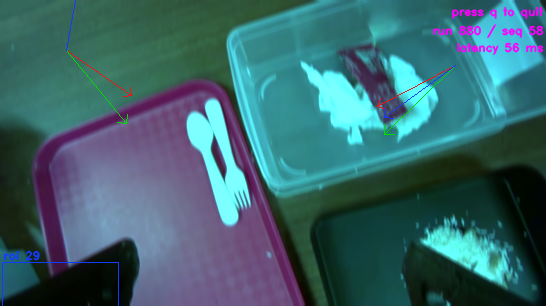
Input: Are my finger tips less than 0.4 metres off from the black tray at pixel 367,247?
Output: Yes.
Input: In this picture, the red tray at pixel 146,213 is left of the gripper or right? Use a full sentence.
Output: Compared with the jaws, the red tray at pixel 146,213 is off to the left.
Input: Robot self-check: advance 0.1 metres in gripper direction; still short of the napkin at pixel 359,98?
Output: Yes.
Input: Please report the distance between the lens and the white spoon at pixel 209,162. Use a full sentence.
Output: From the lens, the white spoon at pixel 209,162 is about 0.369 metres away.
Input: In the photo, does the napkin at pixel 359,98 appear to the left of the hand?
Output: No.
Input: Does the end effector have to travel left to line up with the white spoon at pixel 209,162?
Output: Yes.
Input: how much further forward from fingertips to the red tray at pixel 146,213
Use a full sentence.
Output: Measured along the approach axis, the fingertips are short of the red tray at pixel 146,213 by 0.234 metres.
